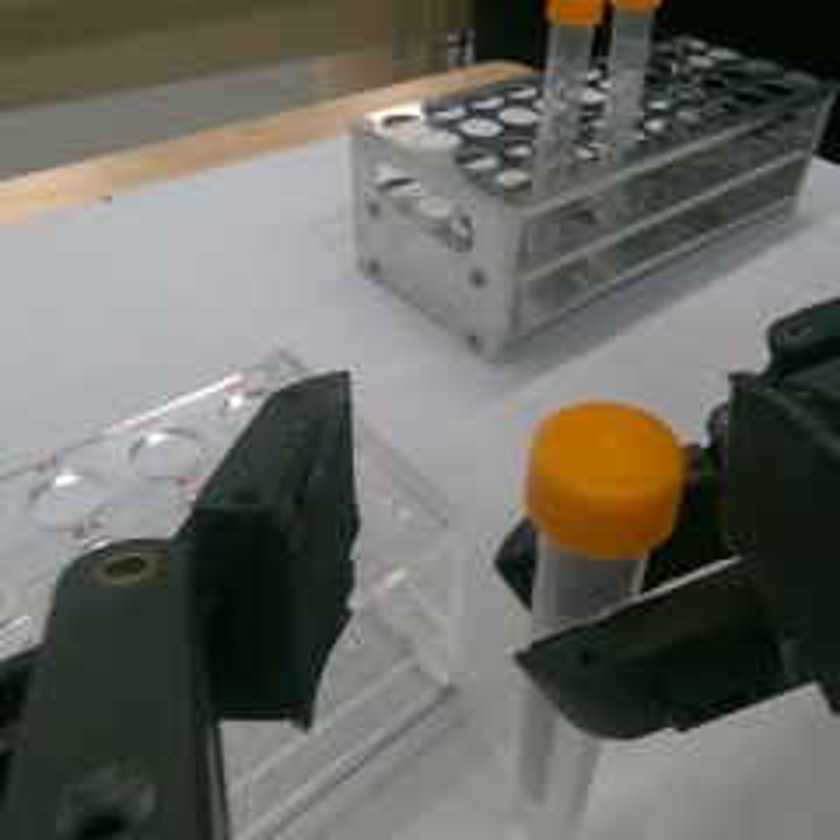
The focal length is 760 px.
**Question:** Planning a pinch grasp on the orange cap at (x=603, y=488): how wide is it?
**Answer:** About 20 mm.

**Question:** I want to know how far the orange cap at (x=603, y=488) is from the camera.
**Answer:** About 98 mm.

